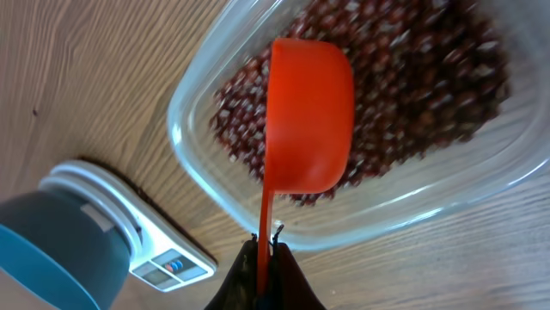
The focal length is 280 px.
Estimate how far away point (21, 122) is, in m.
0.34
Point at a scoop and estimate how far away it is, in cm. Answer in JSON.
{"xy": [310, 89], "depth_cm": 9.0}
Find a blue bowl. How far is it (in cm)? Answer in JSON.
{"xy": [64, 257], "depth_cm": 24.3}
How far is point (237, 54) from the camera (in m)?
0.13
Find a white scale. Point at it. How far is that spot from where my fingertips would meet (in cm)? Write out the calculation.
Where the fingertips would meet: pixel (272, 256), depth ≈ 9.5 cm
White scale: pixel (170, 263), depth ≈ 35.2 cm
Forward = object depth − fingertip depth = 35.2 − 9.5 = 25.7 cm
Right of the fingertips ≈ -12.9 cm
Down from the fingertips ≈ 10.5 cm
Straight-line distance = √(forward² + right² + down²) = √(25.7² + (-12.9)² + 10.5²) = 30.6 cm
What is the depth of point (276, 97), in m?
0.09
